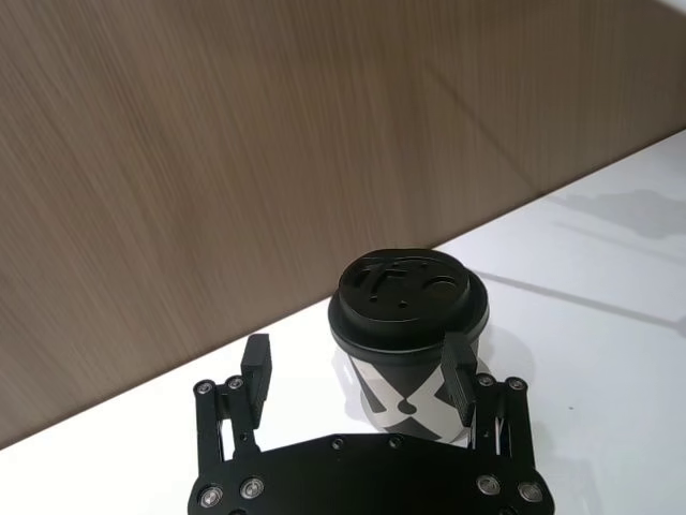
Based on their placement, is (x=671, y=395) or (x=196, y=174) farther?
(x=196, y=174)

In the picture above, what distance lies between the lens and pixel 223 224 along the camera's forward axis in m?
0.35

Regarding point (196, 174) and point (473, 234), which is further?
point (473, 234)

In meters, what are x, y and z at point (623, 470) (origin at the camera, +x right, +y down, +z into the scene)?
(0.150, 0.112, 0.223)

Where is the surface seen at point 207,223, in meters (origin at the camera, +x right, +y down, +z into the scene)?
(-0.110, -0.029, 0.344)

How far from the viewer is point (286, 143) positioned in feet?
1.14

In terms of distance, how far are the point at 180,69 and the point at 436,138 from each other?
9.46 inches

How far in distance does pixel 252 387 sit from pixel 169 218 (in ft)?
0.69

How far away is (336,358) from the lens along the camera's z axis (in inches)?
13.63

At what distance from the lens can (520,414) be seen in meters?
0.15

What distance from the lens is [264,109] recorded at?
0.33 metres

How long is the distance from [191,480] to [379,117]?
31.9 cm

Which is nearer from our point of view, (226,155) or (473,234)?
(226,155)

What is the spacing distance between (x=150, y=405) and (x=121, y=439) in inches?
1.35

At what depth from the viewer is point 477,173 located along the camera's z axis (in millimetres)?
457

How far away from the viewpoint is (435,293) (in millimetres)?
212

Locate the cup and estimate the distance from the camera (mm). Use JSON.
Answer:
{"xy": [406, 307], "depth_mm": 207}

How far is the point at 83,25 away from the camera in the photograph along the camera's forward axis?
0.845ft
